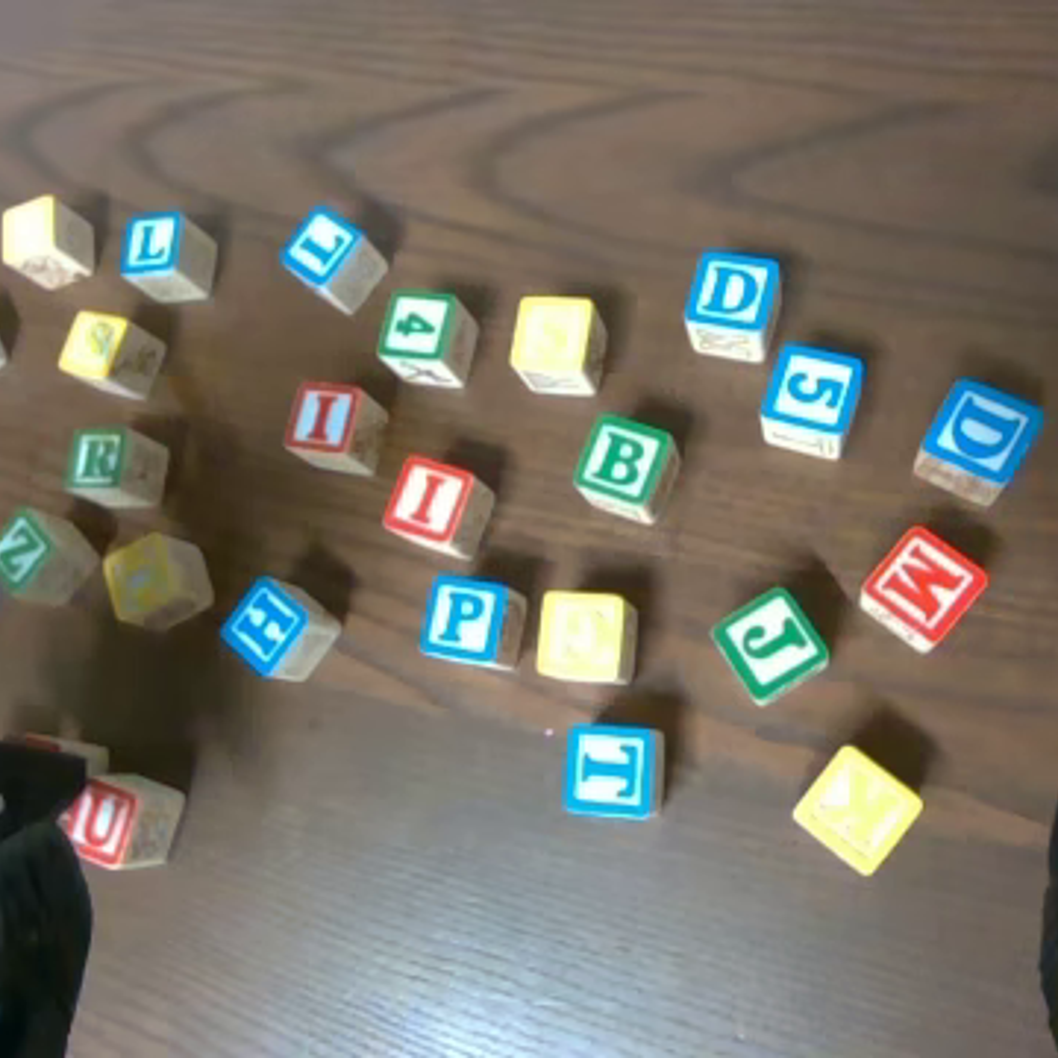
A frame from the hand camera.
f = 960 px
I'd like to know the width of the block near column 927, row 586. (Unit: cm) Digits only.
3.0
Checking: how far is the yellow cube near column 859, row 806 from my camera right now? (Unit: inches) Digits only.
12.1
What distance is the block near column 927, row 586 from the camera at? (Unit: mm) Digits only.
315
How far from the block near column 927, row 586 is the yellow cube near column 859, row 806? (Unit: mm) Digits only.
75
